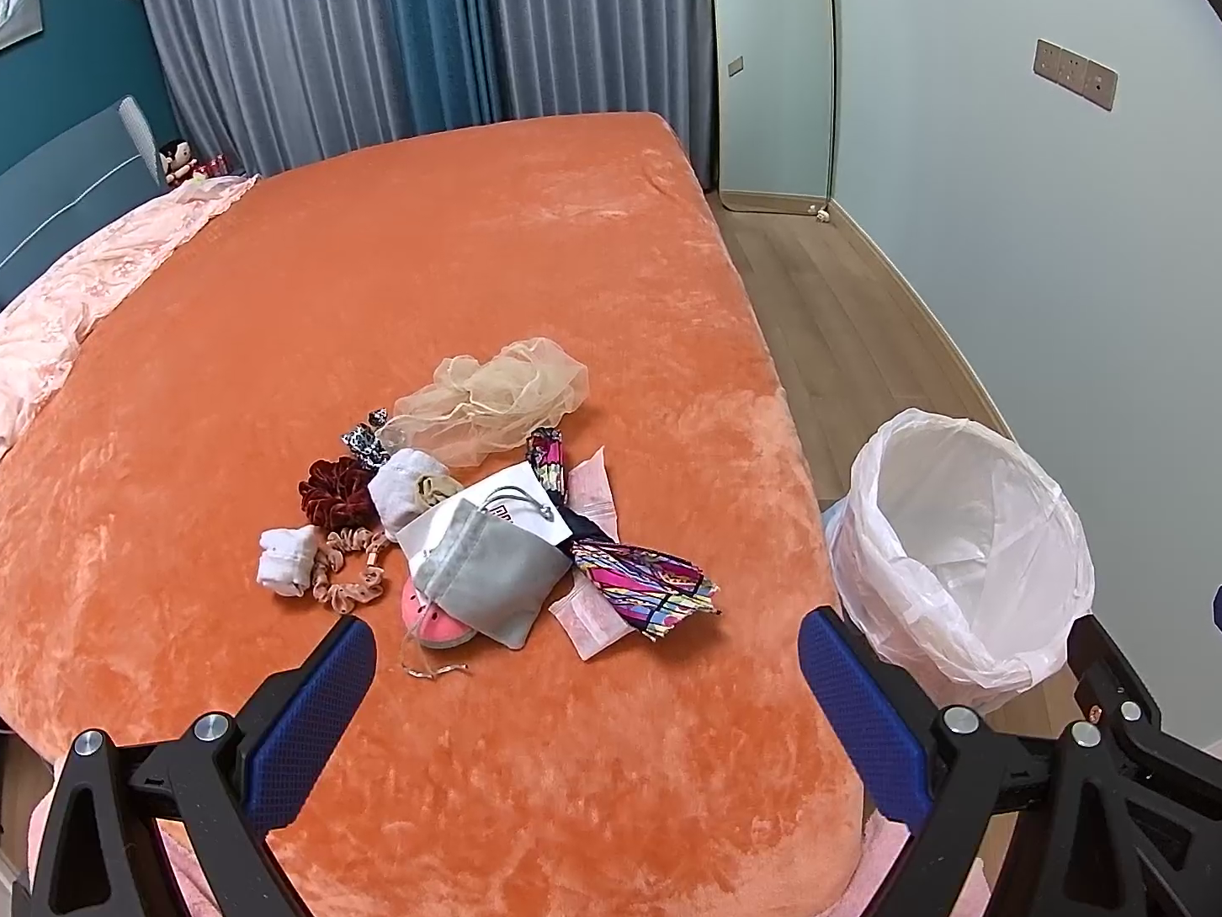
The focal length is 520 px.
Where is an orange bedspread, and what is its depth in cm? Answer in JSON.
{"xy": [649, 802], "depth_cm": 25.9}
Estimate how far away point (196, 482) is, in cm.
46.8
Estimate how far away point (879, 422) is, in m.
1.099
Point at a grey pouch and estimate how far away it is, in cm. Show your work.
Position in the image: (490, 574)
Edges: (439, 543), (542, 605)
Span in the image = √((542 − 439)² + (605 − 543)²) = 120 px
Actual span ≈ 8.0 cm
Distance from the camera = focal length × actual span ÷ span in the image = 520 × 8.0 ÷ 120 = 34.7 cm
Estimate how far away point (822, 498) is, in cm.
97.8
